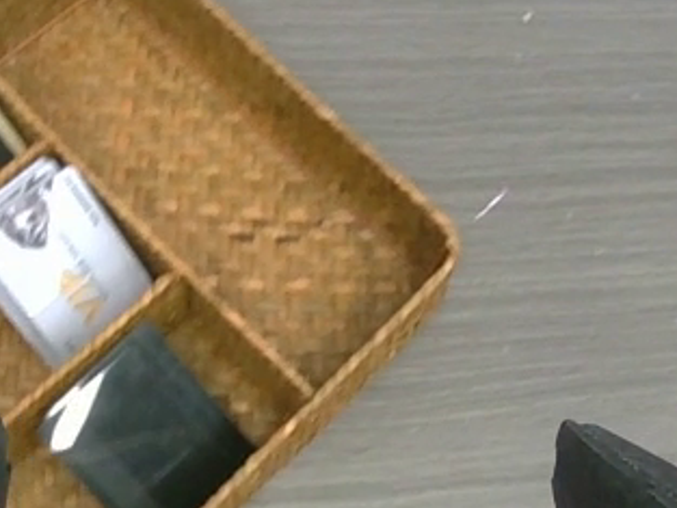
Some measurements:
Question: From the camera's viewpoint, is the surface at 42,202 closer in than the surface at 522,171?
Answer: yes

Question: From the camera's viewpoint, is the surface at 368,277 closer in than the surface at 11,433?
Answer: no

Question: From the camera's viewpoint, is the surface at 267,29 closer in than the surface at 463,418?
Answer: no

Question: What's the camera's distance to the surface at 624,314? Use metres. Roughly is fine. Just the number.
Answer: 0.49

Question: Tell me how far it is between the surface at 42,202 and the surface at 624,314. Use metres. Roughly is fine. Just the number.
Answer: 0.29

